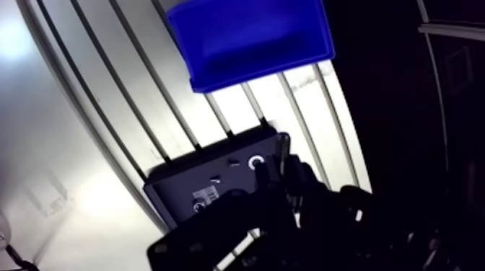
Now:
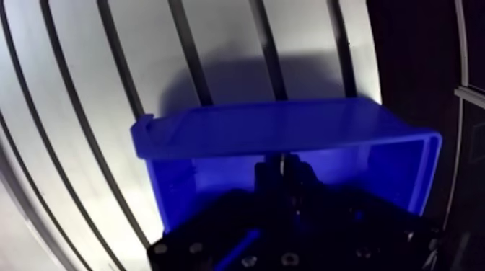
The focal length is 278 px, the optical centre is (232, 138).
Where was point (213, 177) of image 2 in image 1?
[213, 46]
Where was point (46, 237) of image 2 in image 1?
[99, 142]
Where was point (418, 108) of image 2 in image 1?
[388, 51]
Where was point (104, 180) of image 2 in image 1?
[146, 70]
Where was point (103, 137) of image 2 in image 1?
[144, 39]
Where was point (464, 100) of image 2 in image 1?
[429, 34]
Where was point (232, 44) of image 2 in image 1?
out of view
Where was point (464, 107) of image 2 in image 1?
[431, 40]
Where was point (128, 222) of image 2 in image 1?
[163, 98]
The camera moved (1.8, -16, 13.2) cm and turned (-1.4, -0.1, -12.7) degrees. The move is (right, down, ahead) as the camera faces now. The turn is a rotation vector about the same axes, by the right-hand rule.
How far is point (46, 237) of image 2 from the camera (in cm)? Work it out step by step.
Match in image 1: (99, 142)
Lens distortion: too large to triangulate
Estimated depth: about 24.9 cm
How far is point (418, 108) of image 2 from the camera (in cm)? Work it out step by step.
Match in image 1: (388, 51)
Lens distortion: too large to triangulate
Estimated depth: about 113.9 cm
